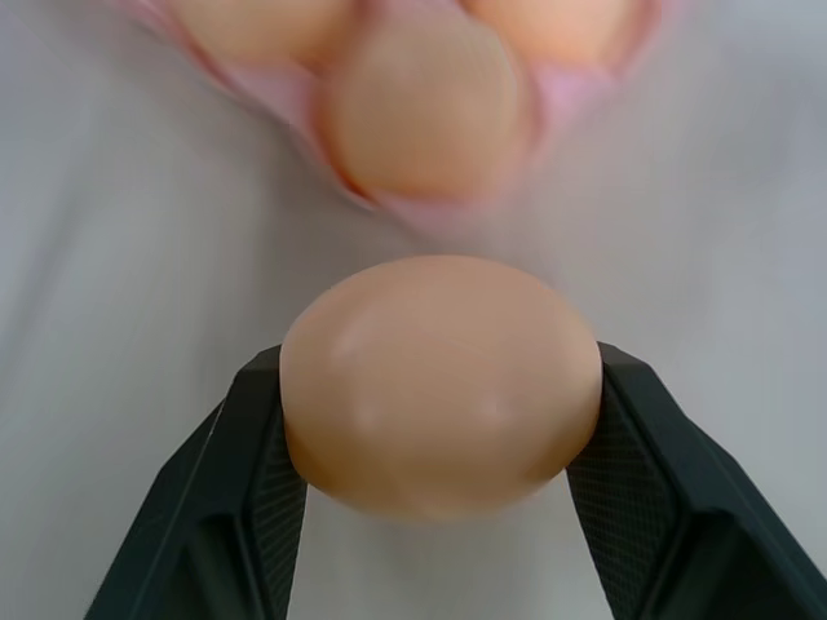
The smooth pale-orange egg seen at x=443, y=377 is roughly 2 inches across.
